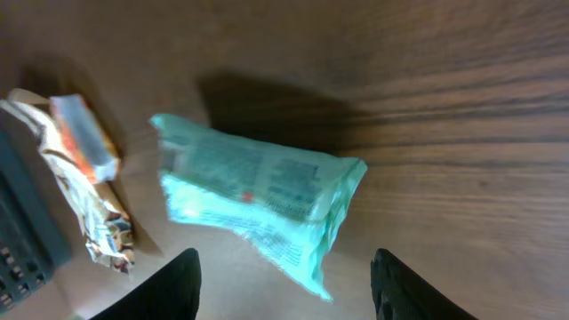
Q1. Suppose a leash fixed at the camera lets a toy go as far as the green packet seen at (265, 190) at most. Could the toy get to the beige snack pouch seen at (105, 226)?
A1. no

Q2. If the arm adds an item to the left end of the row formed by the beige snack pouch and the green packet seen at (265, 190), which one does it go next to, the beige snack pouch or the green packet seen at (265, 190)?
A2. the beige snack pouch

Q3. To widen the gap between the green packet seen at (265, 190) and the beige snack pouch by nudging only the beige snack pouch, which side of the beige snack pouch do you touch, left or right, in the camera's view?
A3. right

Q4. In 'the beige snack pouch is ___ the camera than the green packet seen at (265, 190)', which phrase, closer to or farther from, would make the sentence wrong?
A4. closer to

